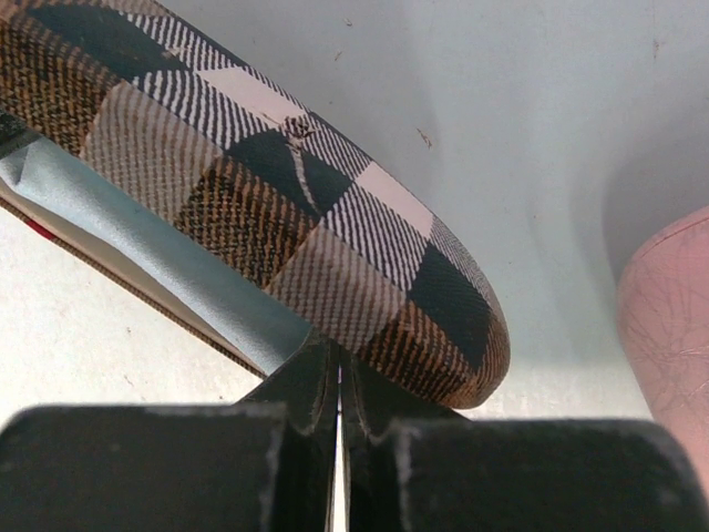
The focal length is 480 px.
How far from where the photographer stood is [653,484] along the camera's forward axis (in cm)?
3.1

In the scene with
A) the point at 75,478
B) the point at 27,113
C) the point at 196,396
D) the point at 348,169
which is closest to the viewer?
the point at 75,478

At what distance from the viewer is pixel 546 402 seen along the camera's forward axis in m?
0.147

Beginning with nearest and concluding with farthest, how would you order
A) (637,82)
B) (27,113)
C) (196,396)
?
(27,113)
(637,82)
(196,396)

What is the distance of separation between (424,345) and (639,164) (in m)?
0.086

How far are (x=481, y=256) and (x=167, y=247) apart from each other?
0.091 m

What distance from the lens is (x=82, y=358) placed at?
0.184 meters

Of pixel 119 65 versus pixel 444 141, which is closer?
pixel 119 65

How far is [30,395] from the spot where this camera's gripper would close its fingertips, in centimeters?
14.5

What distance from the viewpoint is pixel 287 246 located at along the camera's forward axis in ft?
0.248

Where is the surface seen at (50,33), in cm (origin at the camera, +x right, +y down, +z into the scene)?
(-4.4, -3.3, 6.7)

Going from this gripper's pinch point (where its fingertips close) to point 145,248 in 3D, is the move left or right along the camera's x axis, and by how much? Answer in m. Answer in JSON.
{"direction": "left", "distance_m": 0.055}

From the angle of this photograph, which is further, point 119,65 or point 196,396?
point 196,396

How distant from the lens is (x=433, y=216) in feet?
0.326

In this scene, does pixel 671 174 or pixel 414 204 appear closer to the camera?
pixel 414 204

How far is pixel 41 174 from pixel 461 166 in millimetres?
117

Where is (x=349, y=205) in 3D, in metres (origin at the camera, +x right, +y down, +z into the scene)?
(-0.001, -0.011, 0.083)

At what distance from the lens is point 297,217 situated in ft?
0.248

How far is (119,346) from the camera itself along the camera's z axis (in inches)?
7.04

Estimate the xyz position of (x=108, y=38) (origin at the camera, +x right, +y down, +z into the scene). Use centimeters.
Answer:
(-3.9, -3.6, 7.3)

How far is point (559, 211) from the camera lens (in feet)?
0.434

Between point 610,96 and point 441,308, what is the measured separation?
8.0 cm

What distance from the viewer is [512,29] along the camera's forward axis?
0.123 m

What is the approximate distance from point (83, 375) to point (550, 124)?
188mm

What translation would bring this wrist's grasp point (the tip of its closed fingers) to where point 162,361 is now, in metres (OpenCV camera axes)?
(-0.067, 0.019, 0.027)

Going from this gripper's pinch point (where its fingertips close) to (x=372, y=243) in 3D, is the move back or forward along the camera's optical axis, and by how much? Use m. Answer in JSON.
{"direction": "back", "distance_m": 0.067}

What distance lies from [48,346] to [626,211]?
0.685 ft
